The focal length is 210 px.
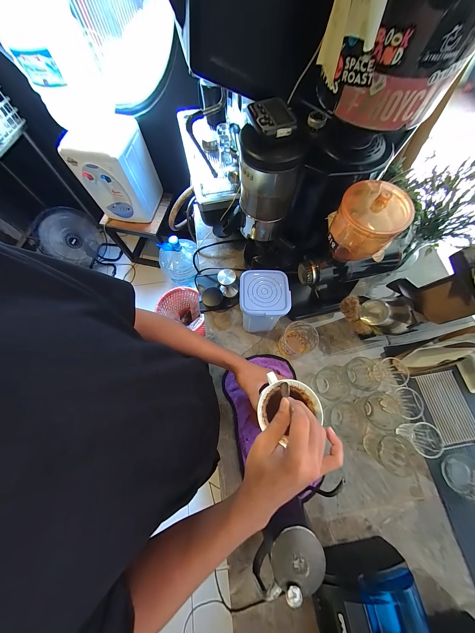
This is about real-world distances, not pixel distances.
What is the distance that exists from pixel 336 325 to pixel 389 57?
20.11 inches

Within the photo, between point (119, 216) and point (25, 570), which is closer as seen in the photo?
point (25, 570)

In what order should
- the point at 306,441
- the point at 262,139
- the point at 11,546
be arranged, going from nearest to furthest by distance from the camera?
the point at 11,546, the point at 306,441, the point at 262,139

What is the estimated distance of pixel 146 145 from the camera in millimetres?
1136

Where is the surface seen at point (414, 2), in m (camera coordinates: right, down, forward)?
(0.176, -0.311, 0.203)

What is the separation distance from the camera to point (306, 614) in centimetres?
41.1

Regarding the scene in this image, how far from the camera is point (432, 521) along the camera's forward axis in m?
0.456

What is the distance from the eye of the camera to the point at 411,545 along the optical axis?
441 millimetres

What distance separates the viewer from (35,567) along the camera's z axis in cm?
12.7

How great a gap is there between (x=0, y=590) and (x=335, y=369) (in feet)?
1.911

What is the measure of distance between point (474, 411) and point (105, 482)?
808mm

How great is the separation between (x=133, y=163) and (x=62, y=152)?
0.962 ft

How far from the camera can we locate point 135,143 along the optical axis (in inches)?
40.84

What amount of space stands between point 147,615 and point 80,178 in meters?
1.504

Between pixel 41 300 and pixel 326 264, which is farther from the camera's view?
pixel 326 264

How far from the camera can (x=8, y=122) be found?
103.0cm

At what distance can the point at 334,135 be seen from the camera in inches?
13.94

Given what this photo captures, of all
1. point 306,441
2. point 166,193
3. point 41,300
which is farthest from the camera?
point 166,193

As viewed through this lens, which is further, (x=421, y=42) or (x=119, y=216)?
(x=119, y=216)

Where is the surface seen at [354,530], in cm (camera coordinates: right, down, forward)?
(25.7, 47.1, 45.2)

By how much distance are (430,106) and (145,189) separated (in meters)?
1.311

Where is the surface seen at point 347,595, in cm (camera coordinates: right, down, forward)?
(19.2, 48.8, 35.9)

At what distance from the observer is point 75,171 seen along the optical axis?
39.99 inches
